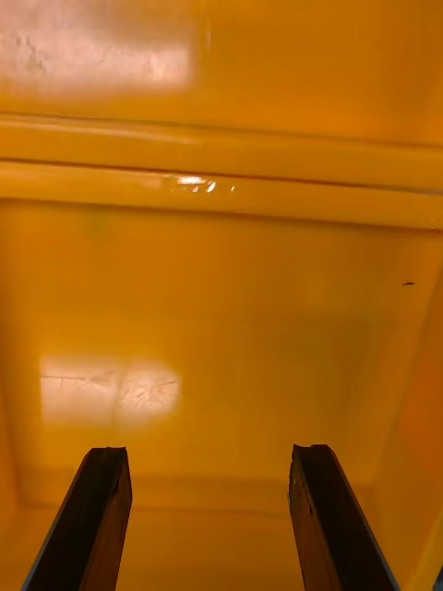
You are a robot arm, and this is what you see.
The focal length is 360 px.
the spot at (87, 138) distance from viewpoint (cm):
14.5
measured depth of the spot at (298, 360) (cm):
25.9
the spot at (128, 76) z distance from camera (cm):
19.3
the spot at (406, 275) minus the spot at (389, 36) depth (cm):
4.9
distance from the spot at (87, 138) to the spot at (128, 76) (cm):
7.2
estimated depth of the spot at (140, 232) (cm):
22.4
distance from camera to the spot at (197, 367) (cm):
26.0
